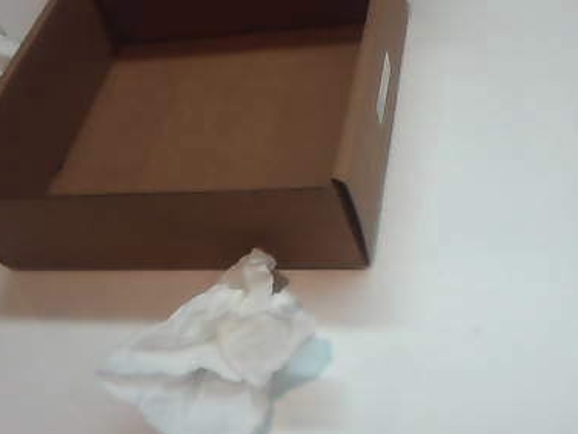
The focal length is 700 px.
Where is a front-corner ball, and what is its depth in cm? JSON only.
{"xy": [217, 362], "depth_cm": 29.0}
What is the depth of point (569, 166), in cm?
33.3
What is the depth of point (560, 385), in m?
0.272
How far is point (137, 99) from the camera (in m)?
0.437
